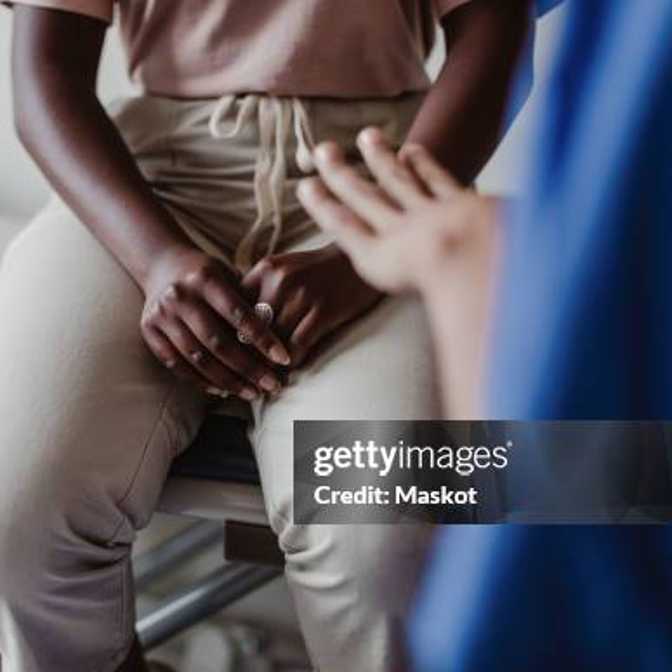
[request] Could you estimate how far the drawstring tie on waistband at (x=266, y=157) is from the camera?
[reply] 2.20 m.
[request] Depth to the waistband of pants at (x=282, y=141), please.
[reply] 2.20 m.
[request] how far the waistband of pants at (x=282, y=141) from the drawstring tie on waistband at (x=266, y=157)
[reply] 0.03 m.
